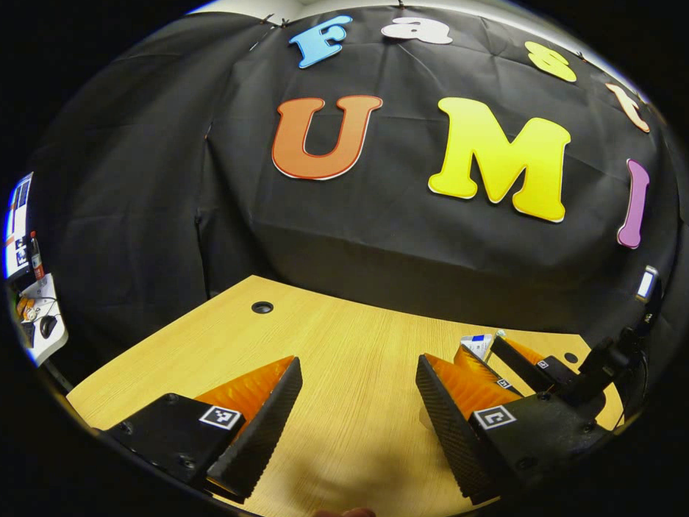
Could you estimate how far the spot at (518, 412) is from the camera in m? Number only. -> 0.054
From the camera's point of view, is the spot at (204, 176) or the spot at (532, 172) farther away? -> spot at (204, 176)
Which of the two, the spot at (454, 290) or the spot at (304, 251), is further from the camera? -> spot at (304, 251)
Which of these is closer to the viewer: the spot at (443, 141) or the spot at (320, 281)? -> spot at (443, 141)
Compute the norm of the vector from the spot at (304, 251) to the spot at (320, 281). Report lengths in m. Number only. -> 0.110
